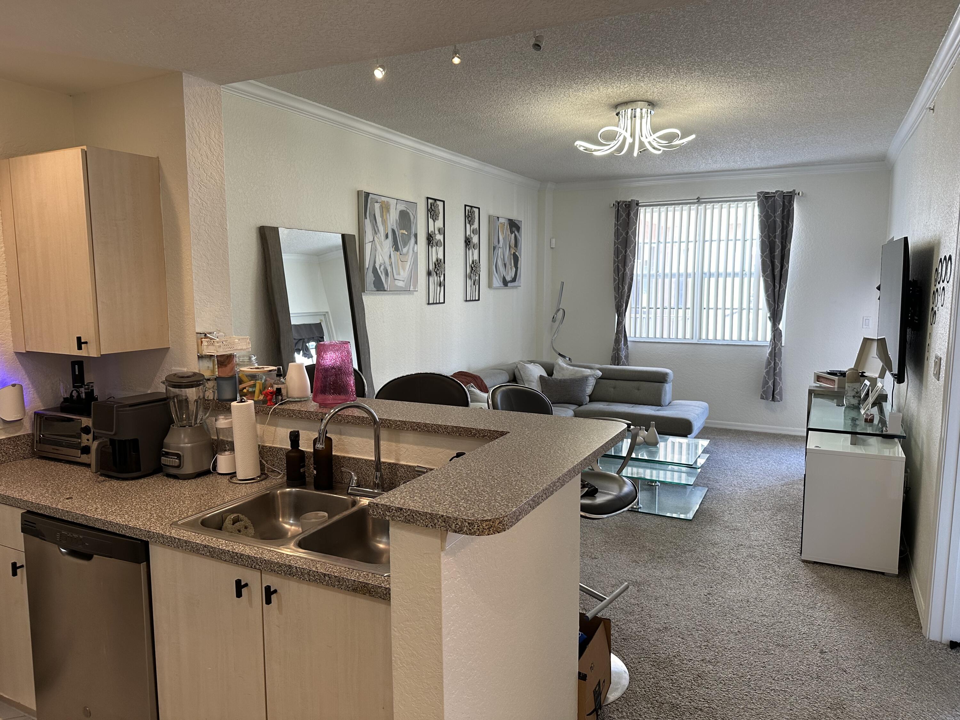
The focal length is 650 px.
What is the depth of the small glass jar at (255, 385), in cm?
258.2
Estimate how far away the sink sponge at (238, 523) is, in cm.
204.5
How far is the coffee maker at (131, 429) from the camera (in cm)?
238.3
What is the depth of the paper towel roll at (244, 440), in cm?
233.6
